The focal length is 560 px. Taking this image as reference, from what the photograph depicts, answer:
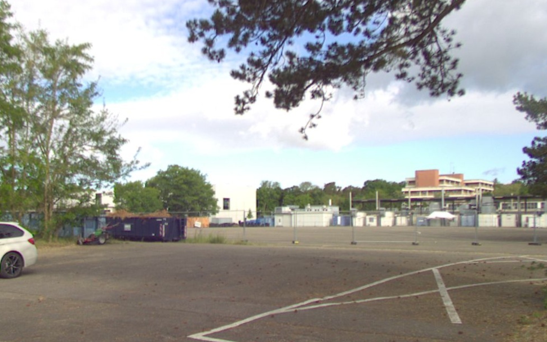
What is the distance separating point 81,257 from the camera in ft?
63.2

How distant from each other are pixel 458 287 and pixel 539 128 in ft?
127

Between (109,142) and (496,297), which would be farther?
(109,142)

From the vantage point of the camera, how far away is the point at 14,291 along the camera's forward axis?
10.9 meters

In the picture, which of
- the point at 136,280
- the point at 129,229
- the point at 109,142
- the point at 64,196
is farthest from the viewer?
the point at 129,229

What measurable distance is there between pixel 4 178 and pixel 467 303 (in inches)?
836

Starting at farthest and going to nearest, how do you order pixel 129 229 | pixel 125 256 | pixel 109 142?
pixel 129 229, pixel 109 142, pixel 125 256

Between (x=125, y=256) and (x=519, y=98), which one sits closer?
(x=125, y=256)

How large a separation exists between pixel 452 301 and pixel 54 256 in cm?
1481

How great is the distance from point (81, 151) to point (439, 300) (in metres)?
19.2

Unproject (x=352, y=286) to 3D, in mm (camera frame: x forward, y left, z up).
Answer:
(11413, -1527, -2227)

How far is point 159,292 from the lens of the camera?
1076cm

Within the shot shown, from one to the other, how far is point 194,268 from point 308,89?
18.2ft

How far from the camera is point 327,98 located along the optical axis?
1329 centimetres

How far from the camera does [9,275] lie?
12898 millimetres

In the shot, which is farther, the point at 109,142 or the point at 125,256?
the point at 109,142

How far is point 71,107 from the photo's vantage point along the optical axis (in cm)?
2503

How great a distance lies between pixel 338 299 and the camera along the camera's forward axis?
9934 millimetres

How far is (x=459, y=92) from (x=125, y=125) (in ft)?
59.0

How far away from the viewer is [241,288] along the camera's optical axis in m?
11.2

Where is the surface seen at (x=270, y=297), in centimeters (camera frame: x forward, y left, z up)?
(1015, 7, -223)

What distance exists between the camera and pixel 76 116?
87.9 ft

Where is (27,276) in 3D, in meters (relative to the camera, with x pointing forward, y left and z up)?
(13.43, 6.25, -2.61)
